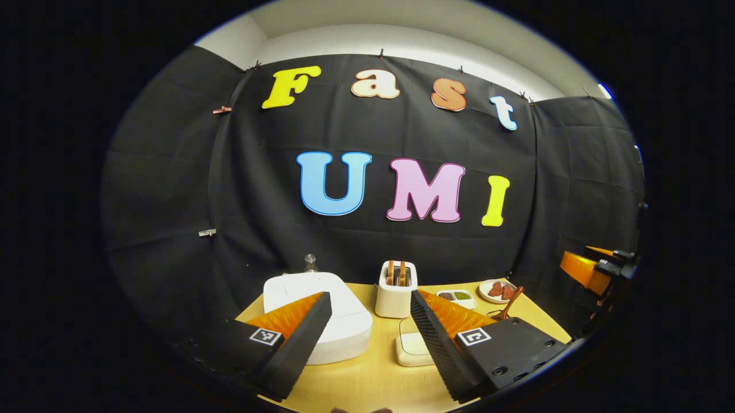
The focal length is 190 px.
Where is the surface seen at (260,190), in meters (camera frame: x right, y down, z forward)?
(-0.496, -0.108, 0.735)

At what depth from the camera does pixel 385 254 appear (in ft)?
2.611

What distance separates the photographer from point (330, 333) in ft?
0.869

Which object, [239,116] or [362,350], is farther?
[239,116]

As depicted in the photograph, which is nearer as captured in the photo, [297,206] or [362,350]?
[362,350]

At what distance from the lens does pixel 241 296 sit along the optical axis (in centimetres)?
72.8

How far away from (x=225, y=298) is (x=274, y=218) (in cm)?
62.2

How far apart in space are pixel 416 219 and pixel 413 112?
0.556 meters

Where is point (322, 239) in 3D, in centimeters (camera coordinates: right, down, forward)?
(-20.6, 14.2, 79.1)

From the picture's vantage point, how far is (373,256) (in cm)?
79.9

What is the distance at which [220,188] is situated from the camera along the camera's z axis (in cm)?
69.8

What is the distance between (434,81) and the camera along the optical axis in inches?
26.53

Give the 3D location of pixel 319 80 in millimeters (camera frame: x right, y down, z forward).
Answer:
(-250, -747, 675)

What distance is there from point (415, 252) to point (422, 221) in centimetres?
15.8

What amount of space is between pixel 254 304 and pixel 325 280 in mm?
341

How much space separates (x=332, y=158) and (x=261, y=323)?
0.769m

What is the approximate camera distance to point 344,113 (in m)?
0.713

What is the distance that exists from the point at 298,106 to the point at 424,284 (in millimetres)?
1142

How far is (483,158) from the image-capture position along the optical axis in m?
0.703

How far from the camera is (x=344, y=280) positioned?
2.651 feet
